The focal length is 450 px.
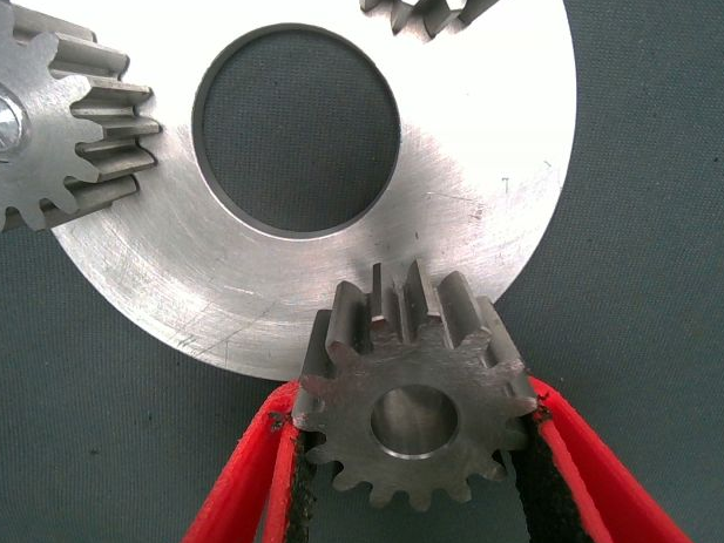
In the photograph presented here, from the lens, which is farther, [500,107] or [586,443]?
[500,107]

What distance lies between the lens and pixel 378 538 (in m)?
0.164

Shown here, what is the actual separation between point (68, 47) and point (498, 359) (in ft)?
0.320

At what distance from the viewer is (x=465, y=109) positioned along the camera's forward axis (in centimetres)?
11.3

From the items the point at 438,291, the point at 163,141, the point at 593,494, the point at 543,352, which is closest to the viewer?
the point at 593,494

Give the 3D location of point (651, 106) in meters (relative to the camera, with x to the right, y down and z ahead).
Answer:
(0.078, -0.045, 0.120)

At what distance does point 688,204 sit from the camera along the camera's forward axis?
12.9 centimetres

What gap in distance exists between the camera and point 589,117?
0.120 meters

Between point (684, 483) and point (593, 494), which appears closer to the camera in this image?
point (593, 494)

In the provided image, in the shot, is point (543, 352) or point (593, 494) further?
point (543, 352)

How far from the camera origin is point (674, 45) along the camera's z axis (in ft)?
0.381

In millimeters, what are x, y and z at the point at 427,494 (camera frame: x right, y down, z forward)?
(12, 41, 82)

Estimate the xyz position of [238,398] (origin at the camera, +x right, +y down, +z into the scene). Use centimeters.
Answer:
(-4.0, 4.1, 14.6)

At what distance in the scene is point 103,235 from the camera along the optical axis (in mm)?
123

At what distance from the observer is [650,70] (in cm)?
11.8

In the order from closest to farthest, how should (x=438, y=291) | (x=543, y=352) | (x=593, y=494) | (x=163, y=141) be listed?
(x=593, y=494) < (x=438, y=291) < (x=163, y=141) < (x=543, y=352)

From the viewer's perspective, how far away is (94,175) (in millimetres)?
91

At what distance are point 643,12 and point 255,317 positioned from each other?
0.130 m

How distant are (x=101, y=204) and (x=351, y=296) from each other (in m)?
0.061

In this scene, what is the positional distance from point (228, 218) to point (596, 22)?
0.351ft

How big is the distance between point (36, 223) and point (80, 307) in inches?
2.05

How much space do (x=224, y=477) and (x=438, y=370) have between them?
0.037 m

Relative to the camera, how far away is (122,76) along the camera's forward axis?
109 mm
